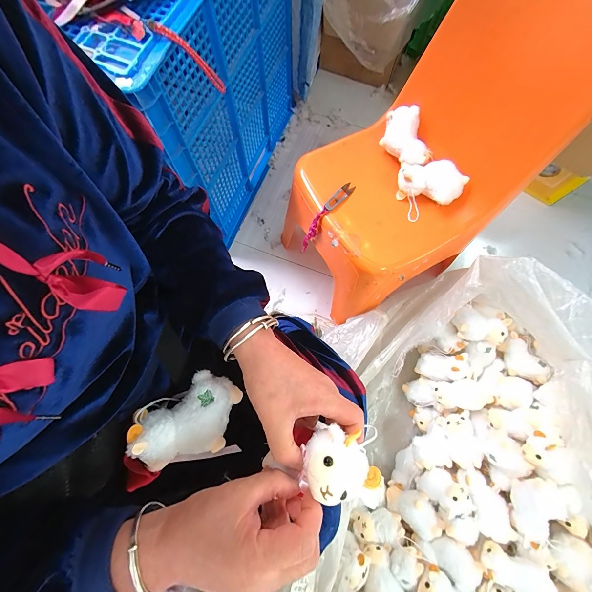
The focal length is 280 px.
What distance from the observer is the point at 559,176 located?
866 millimetres

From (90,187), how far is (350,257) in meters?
0.420

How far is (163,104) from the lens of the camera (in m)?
0.455

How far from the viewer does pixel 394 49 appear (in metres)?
0.914

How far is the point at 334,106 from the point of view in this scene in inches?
41.01

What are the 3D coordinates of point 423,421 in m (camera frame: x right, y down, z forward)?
(0.321, 0.316, 0.712)

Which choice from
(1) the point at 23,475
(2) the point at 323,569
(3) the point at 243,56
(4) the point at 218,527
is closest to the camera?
(4) the point at 218,527

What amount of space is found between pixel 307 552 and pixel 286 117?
43.94 inches

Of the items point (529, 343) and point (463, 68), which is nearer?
point (463, 68)

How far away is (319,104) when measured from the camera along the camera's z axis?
103.3 centimetres

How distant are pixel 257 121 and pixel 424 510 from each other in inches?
40.66

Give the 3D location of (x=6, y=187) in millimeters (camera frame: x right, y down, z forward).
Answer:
(-173, -64, 168)

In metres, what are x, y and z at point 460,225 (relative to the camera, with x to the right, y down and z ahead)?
(0.325, -0.140, 0.559)

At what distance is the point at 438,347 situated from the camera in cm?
73.2

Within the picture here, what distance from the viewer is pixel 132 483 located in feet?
1.022

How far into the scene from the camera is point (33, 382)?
200 mm

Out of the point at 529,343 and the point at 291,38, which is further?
the point at 291,38

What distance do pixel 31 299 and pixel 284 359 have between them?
19.8 cm

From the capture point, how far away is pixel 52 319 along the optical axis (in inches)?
8.23

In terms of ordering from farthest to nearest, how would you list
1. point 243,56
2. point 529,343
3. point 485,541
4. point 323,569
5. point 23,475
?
point 529,343
point 243,56
point 485,541
point 323,569
point 23,475

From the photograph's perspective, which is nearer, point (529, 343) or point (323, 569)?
point (323, 569)

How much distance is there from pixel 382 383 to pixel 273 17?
0.912m

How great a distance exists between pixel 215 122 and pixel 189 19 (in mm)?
167
